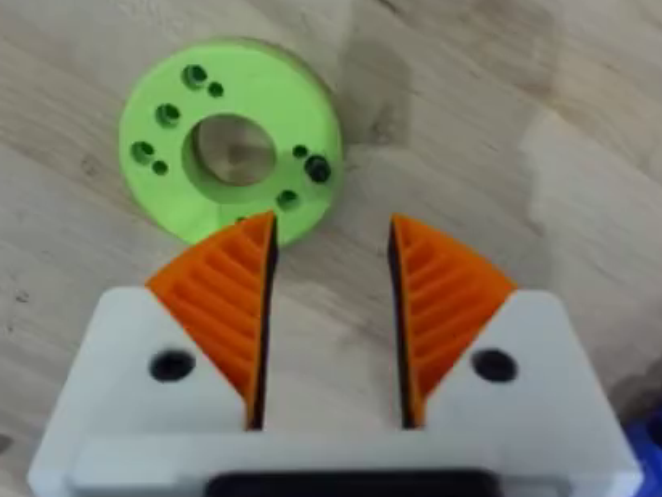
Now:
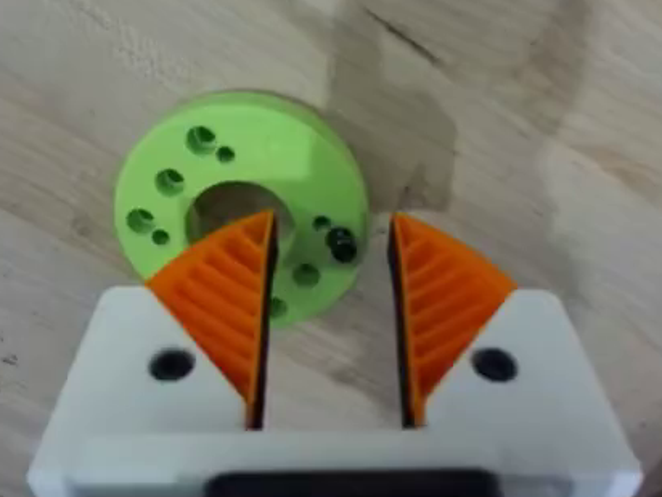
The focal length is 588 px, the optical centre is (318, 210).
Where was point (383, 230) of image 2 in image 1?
[355, 165]
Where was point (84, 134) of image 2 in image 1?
[92, 81]
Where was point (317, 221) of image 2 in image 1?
[297, 150]
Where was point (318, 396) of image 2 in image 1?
[303, 328]
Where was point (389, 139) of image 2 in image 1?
[358, 80]
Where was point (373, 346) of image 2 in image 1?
[350, 278]
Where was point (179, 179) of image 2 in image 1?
[175, 114]
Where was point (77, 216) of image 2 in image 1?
[86, 156]
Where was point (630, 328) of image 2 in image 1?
[578, 255]
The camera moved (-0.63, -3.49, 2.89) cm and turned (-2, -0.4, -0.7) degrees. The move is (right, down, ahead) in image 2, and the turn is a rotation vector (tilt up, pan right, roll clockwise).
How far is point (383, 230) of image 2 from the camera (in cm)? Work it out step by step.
Match in image 1: (355, 165)
Lens distortion: small
Corrected for the turn = (355, 165) rotated by (2, 0.4, 0.7) degrees = (360, 145)
Disparity in y = 145 − 230 = -85 px
Pixels from centre = 145 − 210 = -65 px
Depth = (focal length × move down − pixels from centre × move ahead) / disparity = (588 × (-3.49) − (-65) × 2.89) / (-85) = (-2052.12 − (-187.85)) / (-85) = -1864.27 / (-85) = 21.9 cm
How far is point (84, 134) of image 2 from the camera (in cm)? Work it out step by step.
Match in image 1: (92, 81)
Lens distortion: small
Corrected for the turn = (92, 81) rotated by (2, 0.4, 0.7) degrees = (97, 57)
Disparity in y = 57 − 134 = -77 px
Pixels from centre = 57 − 210 = -153 px
Depth = (focal length × move down − pixels from centre × move ahead) / disparity = (588 × (-3.49) − (-153) × 2.89) / (-77) = (-2052.12 − (-442.17)) / (-77) = -1609.95 / (-77) = 20.9 cm
